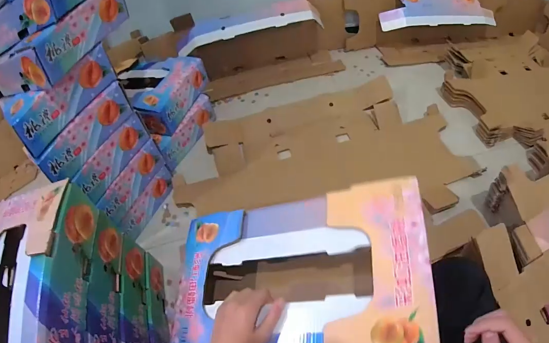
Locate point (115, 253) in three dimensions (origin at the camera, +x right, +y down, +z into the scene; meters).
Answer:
(-0.311, 0.144, 0.535)

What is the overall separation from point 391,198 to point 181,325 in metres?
0.37

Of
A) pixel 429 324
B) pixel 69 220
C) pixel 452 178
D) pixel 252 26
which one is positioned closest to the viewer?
pixel 429 324

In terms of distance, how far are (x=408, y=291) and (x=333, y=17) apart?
1085 millimetres

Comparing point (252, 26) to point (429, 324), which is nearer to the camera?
point (429, 324)

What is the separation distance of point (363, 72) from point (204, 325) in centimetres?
99.5

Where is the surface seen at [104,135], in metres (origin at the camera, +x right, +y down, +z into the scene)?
(-0.387, -0.087, 0.635)

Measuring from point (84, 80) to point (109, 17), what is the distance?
135 millimetres

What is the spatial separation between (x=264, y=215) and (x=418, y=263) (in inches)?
9.54

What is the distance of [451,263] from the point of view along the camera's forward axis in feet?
1.90

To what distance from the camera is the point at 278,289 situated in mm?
501

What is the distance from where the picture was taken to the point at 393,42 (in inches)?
46.39

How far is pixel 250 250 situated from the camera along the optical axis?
18.06 inches

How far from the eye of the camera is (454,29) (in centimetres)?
121.2

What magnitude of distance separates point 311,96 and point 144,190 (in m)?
0.59

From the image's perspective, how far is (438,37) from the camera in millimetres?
1200

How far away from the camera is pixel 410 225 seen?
359mm

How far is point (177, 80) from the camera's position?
34.59 inches

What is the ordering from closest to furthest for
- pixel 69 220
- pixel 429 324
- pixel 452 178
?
pixel 429 324 < pixel 69 220 < pixel 452 178

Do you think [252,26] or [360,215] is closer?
[360,215]

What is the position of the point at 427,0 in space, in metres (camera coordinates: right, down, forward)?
(0.569, -0.711, 1.028)

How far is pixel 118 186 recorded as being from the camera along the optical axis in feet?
2.31
